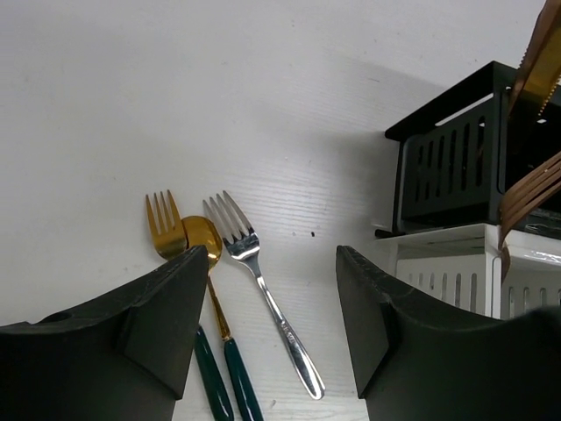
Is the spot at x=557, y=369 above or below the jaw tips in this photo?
below
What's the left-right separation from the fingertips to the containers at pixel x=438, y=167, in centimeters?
right 13
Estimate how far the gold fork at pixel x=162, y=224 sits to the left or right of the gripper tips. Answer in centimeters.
left 9
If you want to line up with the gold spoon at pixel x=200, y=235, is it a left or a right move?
left
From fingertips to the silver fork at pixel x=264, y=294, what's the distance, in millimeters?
143
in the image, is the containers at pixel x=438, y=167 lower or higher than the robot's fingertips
higher
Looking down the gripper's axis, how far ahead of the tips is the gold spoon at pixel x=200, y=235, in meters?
0.08
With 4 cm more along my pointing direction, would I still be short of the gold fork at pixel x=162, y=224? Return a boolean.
true
